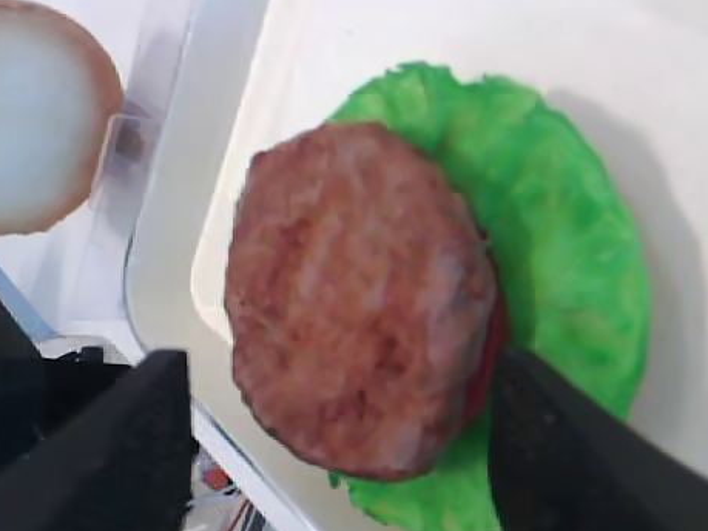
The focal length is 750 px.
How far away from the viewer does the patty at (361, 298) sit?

Approx. 18.2 cm.

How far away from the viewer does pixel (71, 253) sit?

Approx. 37.4 cm.

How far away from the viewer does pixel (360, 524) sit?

Approx. 22.6 cm.

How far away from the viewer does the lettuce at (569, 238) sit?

Approx. 16.8 cm.

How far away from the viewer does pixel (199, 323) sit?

Approx. 29.9 cm.

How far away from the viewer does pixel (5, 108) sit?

Approx. 28.2 cm.

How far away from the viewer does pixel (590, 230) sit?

Approx. 16.5 cm.

